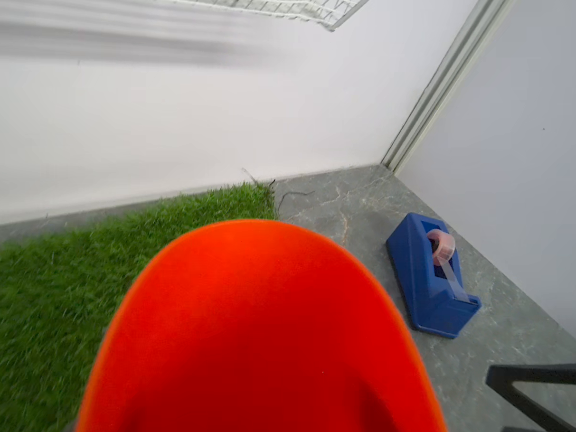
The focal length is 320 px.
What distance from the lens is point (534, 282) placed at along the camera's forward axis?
0.609 metres

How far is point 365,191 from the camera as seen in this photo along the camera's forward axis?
665 mm

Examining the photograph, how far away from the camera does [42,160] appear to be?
1.136 feet

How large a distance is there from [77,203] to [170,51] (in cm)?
22.5

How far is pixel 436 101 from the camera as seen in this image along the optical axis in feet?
2.212

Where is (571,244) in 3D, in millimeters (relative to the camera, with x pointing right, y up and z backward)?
(434, -42, -575)

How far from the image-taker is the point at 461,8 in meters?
0.588

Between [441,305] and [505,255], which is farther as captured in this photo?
[505,255]

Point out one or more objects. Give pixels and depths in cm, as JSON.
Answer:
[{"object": "tape dispenser", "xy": [432, 275], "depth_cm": 43.2}]

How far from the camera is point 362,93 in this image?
23.11 inches

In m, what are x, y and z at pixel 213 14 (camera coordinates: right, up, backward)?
(-0.088, 0.219, -0.362)

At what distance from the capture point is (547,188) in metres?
0.584

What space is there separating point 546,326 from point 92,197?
699mm

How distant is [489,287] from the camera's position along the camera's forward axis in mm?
577

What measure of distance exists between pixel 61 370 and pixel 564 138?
715 mm

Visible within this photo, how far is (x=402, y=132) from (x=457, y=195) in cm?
16.4

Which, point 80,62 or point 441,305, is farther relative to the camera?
point 441,305

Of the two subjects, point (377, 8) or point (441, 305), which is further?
point (377, 8)
